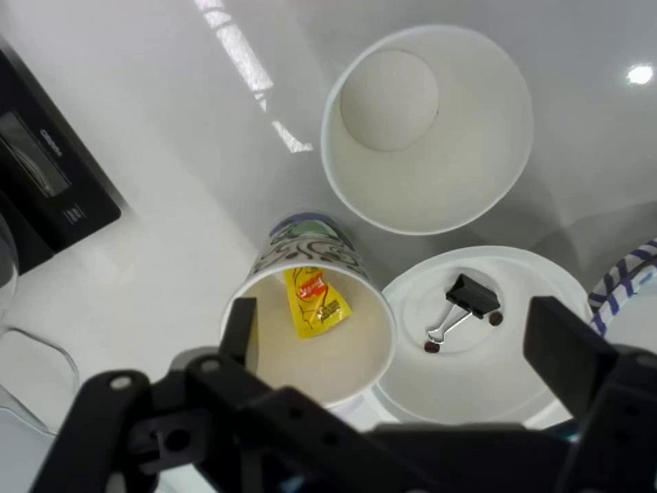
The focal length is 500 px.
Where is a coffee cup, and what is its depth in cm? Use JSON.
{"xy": [331, 363], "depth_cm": 28.1}
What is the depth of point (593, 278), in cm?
35.4
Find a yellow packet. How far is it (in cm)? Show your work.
Location: (314, 305)
Endpoints: (290, 307), (336, 291)
Size in pixels = sqrt((336 - 290)^2 + (307 - 291)^2) = 49 px
Actual size: about 3.1 cm
Distance = focal length * actual size / size in pixels = 500 * 3.1 / 49 = 31.6 cm
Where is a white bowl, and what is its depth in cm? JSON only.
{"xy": [461, 393], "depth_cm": 37.0}
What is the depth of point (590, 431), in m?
0.09
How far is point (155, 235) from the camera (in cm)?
34.7
